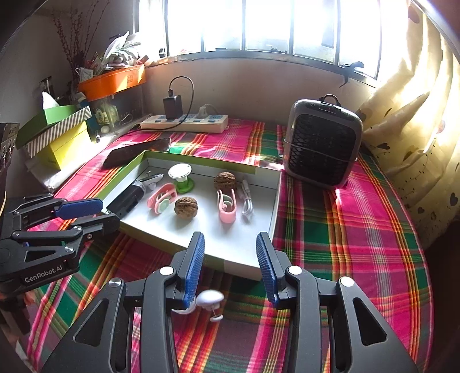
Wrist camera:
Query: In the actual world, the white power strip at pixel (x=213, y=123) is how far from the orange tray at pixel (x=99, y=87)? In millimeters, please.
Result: That's roughly 416 millimeters.
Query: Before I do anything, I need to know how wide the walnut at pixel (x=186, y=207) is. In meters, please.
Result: 0.030 meters wide.
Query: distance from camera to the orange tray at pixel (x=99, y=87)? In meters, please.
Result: Roughly 0.382 meters.
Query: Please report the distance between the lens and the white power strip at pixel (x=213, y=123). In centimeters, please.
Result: Around 41.7 centimeters.
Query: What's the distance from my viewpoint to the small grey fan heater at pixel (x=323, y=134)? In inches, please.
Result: 8.5 inches.
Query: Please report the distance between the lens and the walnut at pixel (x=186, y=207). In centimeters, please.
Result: About 21.2 centimeters.
